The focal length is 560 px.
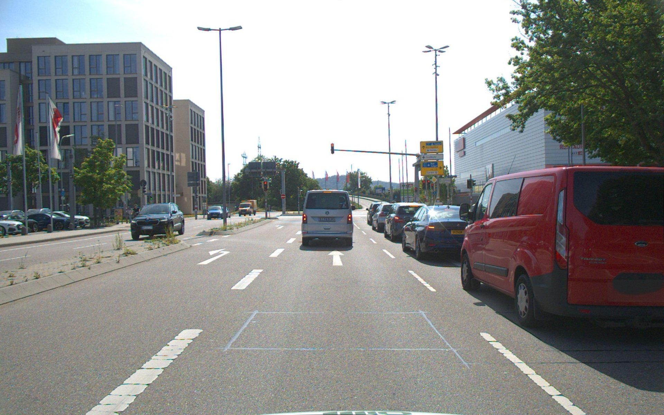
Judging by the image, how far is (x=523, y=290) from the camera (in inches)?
287

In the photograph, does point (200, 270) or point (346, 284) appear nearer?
point (346, 284)

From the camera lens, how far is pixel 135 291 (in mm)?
9458

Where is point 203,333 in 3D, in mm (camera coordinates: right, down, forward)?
(-1574, 1445, 6563)

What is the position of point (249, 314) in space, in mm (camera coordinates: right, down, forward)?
(-1186, 1429, 7559)

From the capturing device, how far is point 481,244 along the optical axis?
9.14 m

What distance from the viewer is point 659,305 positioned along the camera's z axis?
21.1 ft

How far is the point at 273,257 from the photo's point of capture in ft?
51.5

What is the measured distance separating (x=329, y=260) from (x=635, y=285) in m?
9.16

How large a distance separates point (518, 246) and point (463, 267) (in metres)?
2.89

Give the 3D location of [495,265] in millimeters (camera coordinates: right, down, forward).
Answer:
(2324, 853, 8198)

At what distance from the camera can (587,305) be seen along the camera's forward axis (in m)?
6.32

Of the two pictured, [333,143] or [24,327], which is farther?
[333,143]

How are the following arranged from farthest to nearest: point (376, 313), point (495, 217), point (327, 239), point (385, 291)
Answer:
1. point (327, 239)
2. point (385, 291)
3. point (495, 217)
4. point (376, 313)

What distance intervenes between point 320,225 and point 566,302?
1344 centimetres

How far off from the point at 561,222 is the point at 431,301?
2759mm

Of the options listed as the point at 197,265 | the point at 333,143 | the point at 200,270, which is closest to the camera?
the point at 200,270

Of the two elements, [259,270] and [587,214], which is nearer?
[587,214]

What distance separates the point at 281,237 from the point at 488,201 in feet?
54.8

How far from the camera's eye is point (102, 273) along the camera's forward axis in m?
11.6

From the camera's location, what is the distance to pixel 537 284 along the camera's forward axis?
6842mm

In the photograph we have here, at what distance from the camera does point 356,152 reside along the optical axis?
48.4 metres

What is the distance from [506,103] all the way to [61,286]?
2335cm
